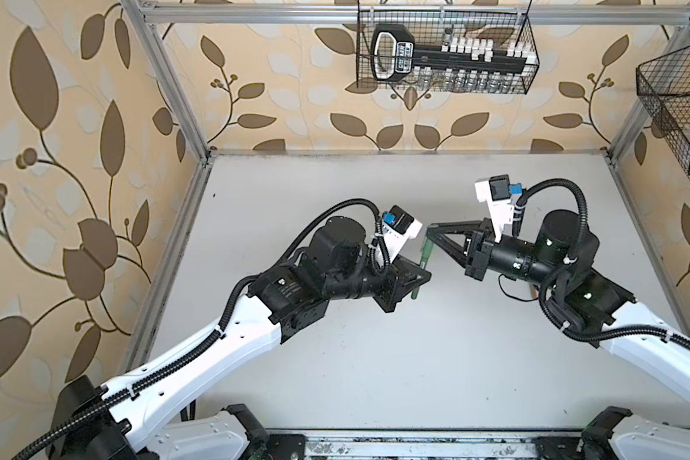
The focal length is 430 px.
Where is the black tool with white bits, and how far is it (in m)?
(395, 56), 0.852 m
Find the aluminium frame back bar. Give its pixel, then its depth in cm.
(346, 14), 91.2 cm
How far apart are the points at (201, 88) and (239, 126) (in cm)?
13.9
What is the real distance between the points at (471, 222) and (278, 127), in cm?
72.2
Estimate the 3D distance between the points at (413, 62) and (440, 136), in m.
0.395
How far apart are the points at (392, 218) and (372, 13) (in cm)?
50.6
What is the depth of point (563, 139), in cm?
122.4
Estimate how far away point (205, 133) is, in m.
1.225
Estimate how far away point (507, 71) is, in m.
0.884
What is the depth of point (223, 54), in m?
1.030
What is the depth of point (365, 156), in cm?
122.5
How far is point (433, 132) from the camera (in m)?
1.209
